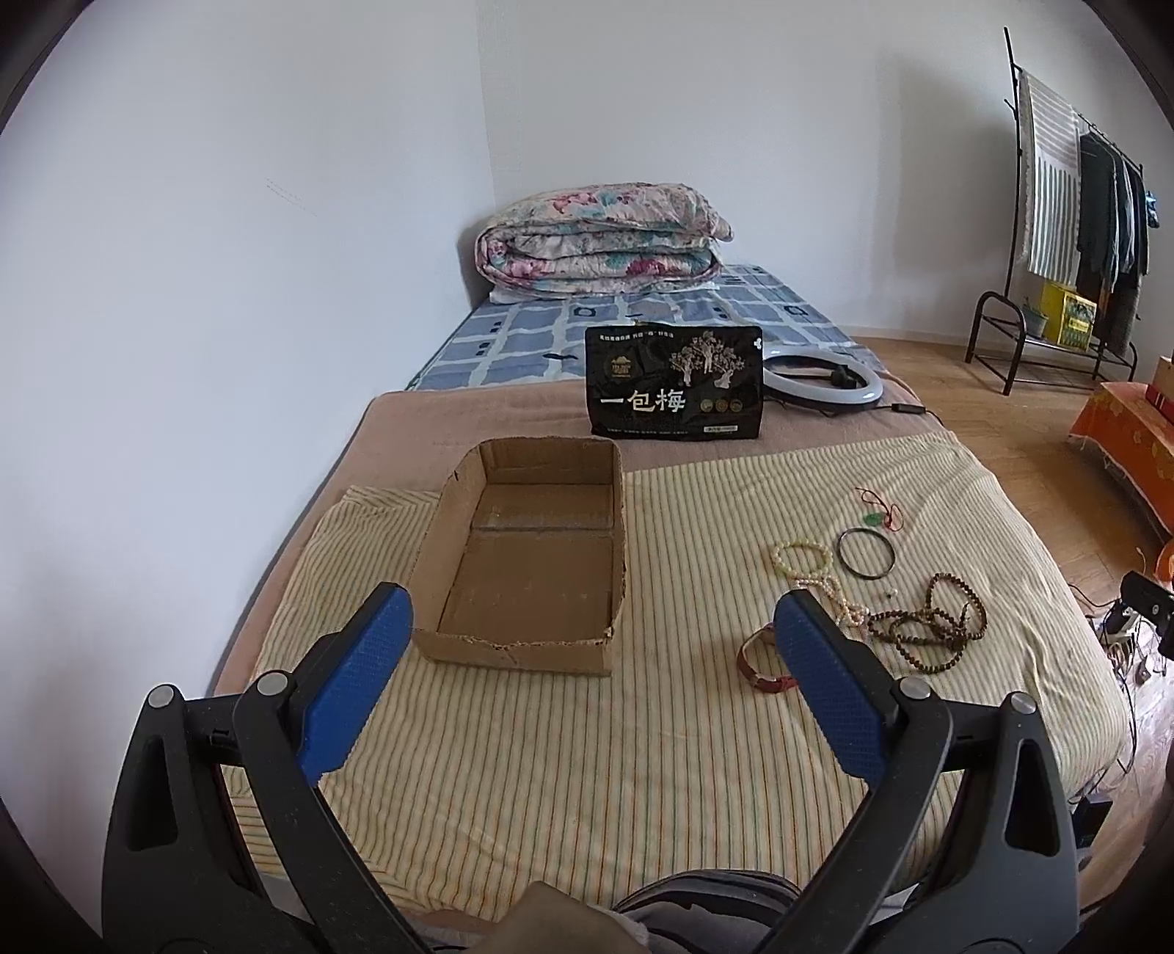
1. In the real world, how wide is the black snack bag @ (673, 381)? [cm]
15.1 cm.
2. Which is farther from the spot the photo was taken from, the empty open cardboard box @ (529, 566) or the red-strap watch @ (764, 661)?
The empty open cardboard box.
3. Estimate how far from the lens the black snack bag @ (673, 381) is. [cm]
57.8 cm.
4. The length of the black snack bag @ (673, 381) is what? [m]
0.235 m.
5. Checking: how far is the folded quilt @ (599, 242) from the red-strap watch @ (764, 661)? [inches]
46.1 in.
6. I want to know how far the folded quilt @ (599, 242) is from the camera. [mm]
1183 mm.
